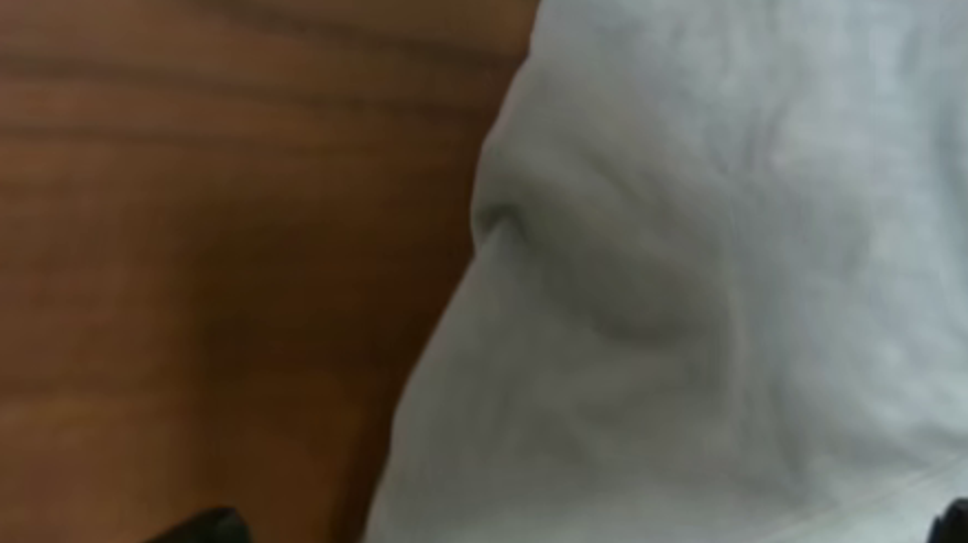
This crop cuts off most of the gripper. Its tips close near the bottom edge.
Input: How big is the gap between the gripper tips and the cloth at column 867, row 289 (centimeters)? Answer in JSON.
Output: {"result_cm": 11.5}
